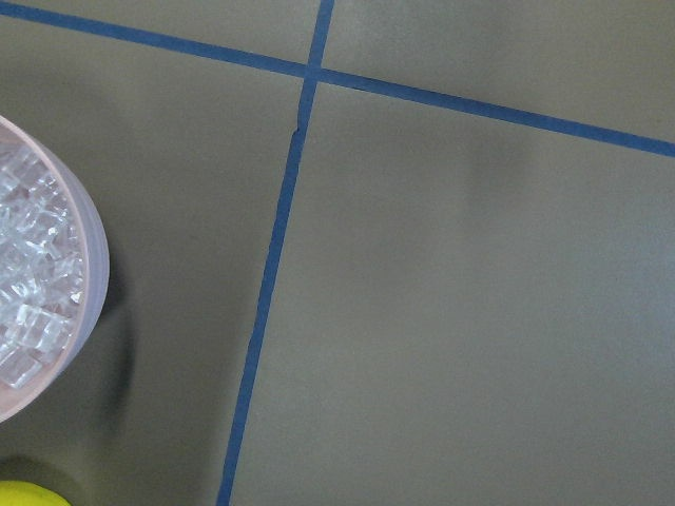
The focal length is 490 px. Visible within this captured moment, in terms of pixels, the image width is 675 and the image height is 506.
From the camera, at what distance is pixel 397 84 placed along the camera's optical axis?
1.195ft

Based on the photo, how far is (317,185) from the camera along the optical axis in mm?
368

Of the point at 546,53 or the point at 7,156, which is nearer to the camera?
the point at 7,156

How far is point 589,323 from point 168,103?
36.0 centimetres

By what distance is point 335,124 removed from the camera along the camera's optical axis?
0.366 metres

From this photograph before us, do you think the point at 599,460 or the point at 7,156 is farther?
the point at 599,460

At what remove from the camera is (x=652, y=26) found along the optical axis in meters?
0.362

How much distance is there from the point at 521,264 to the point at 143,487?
33.9cm

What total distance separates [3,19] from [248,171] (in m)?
0.215

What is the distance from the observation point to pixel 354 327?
374 mm

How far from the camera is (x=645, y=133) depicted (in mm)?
366

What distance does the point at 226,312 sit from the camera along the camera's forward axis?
373mm

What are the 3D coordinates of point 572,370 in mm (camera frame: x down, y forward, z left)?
(92, 375, -179)

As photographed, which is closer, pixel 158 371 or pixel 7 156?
pixel 7 156

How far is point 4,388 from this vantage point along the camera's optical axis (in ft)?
1.042

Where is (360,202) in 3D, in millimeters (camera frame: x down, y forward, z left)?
(-37, 369, -16)

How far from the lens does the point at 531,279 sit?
372 millimetres

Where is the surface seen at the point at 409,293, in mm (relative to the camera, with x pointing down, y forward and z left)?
(32, 372, -54)

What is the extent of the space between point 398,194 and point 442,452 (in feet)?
0.665

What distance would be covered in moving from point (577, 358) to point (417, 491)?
0.161m

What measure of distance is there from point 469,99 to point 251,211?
18.4 centimetres
